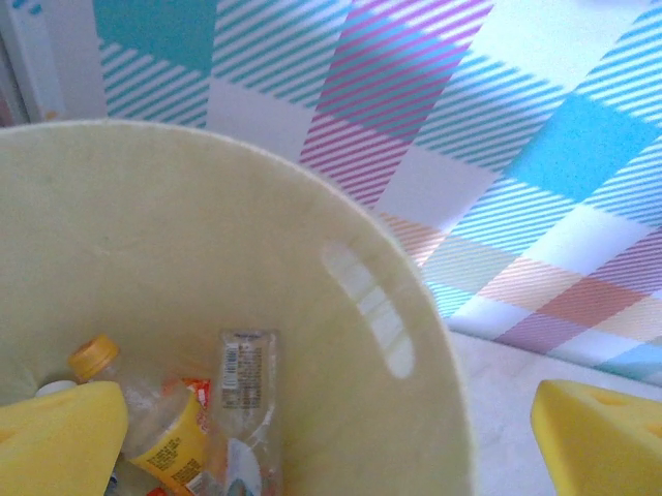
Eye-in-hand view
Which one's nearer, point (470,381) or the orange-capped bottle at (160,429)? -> orange-capped bottle at (160,429)
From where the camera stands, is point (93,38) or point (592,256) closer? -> point (93,38)
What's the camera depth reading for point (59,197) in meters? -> 0.212
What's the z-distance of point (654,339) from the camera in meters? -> 0.544
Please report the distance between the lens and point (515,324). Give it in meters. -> 0.553
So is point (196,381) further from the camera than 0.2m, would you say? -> yes
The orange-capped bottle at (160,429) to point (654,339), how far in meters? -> 0.619
